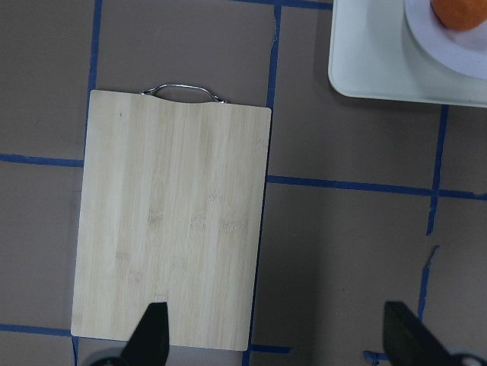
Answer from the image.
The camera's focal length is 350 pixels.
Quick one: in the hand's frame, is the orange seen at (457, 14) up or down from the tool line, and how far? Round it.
23 centimeters up
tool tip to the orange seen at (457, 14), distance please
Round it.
Approximately 45 centimeters
